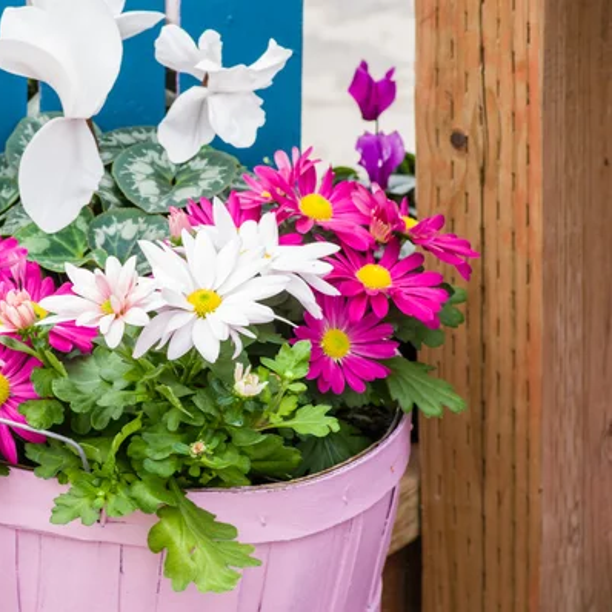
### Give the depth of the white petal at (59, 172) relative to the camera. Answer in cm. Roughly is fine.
84 cm.

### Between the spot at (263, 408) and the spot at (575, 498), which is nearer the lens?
The spot at (263, 408).

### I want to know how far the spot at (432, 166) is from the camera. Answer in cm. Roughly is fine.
101 cm.

